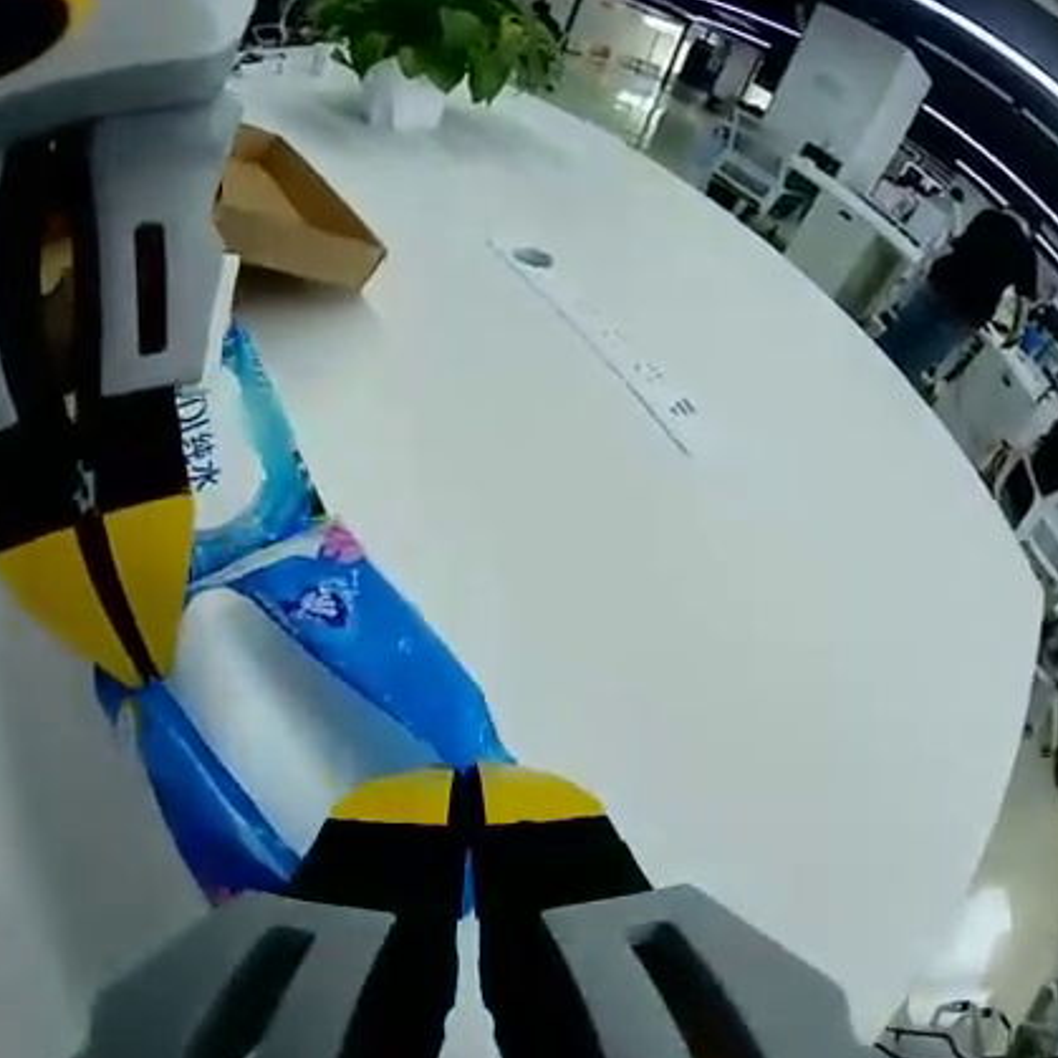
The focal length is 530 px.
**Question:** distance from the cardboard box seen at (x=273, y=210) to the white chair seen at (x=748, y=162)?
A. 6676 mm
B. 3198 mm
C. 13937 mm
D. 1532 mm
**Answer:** B

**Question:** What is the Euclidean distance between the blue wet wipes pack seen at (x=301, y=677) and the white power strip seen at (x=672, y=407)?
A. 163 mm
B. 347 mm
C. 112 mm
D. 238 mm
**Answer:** B

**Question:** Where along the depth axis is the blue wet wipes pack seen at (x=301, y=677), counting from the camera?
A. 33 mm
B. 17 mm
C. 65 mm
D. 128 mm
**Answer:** D

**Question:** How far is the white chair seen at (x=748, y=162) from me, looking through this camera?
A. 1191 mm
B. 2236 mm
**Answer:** B

